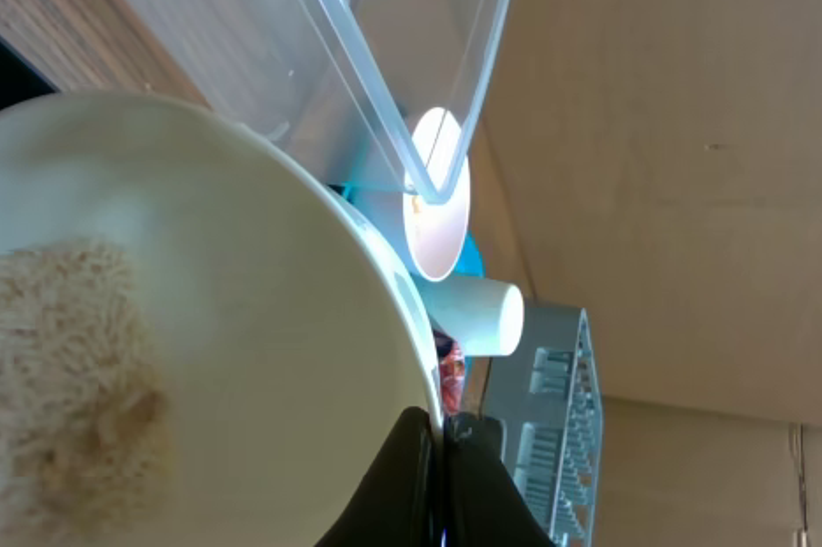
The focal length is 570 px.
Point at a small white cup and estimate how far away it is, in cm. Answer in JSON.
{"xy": [474, 306], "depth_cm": 44.2}
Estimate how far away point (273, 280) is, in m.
0.133
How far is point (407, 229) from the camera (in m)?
0.357
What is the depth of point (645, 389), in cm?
116.4
